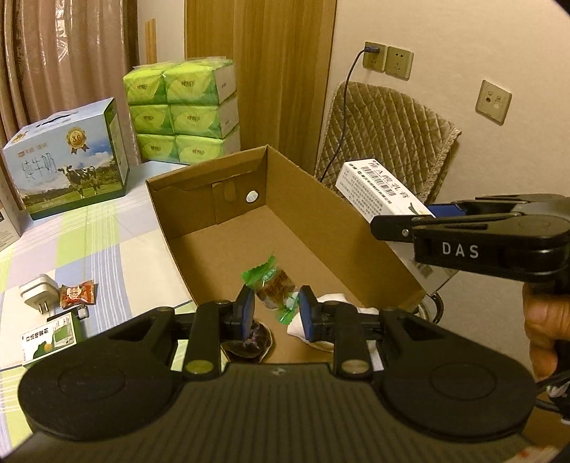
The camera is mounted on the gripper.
Tell me the distance from the viewpoint to the red snack packet near (77,294). Give it in metres. Just the number. 0.315
Please identify which of the green-wrapped snack packet near (273,283) and the open brown cardboard box near (228,246) is nearest the camera. green-wrapped snack packet
Which one is farther, camera-wise: the checked tablecloth near (107,242) or the ointment box near (378,189)? checked tablecloth
Between the red snack packet near (77,294) and the green-wrapped snack packet near (273,283), how far is it? Give it in metres. Just the number. 0.356
How much distance separates the camera from the surface at (471,58)? Give it in metres. Just the number. 0.421
Compute the depth of the milk carton box near (68,160) in camera coordinates. Give it in metres. Just the number. 0.407
How far into the scene is the surface at (276,135), counting from the camera? Give it in metres. Just the number. 0.849
